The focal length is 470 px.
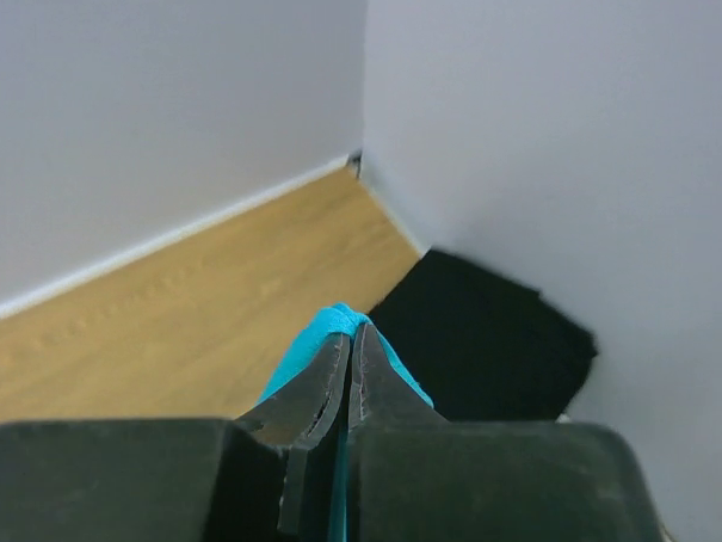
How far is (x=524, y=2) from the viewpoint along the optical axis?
14.76 inches

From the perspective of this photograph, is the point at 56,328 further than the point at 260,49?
Yes

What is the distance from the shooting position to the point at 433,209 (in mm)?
640

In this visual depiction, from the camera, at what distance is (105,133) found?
1.600 ft

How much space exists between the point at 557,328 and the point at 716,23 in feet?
0.983

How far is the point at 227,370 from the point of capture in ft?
1.792

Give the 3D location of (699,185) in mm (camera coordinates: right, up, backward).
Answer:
(237, 60, -322)

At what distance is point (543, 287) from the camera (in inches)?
20.34

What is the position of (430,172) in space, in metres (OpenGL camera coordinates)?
(0.089, 0.127, -0.606)

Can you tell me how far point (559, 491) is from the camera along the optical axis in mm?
30

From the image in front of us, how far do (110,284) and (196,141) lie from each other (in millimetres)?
215

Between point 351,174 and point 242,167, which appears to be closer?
point 242,167

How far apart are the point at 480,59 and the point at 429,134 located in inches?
5.34

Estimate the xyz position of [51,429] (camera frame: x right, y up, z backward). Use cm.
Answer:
(-2.2, -1.1, -3.4)

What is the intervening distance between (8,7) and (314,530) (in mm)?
468

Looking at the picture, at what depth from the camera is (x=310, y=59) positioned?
0.557 meters

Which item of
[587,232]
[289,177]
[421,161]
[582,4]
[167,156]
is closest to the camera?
[582,4]

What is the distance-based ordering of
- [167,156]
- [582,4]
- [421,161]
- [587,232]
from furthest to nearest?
[421,161] > [167,156] > [587,232] > [582,4]

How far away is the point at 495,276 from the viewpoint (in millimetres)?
555

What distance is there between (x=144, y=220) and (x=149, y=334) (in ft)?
0.487

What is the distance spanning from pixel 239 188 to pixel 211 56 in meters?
0.200

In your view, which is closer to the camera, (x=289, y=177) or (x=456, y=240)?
(x=456, y=240)

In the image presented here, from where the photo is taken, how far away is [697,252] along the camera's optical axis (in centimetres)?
34.5
